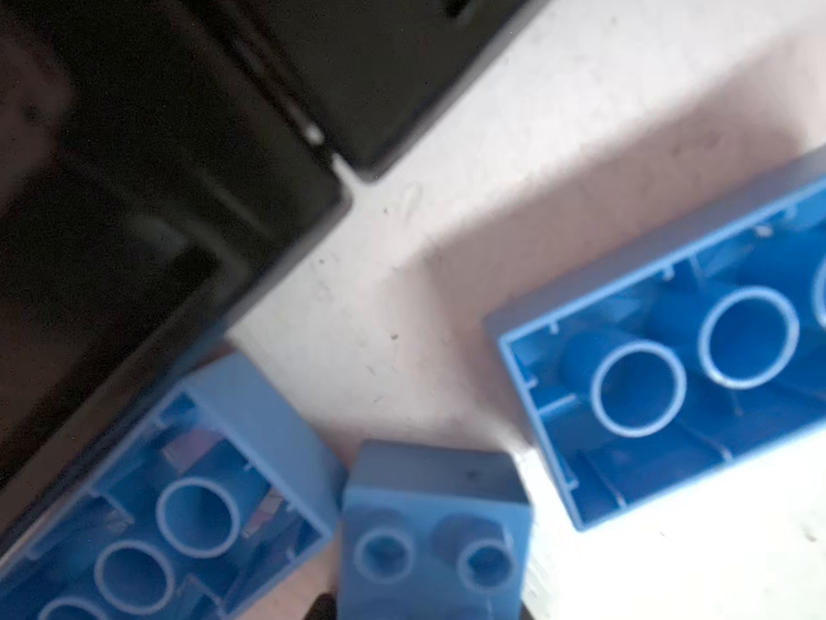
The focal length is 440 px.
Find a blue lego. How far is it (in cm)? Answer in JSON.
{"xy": [437, 506], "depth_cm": 7.0}
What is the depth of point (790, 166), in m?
0.070
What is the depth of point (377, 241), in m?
0.079
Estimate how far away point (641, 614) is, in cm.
9.7
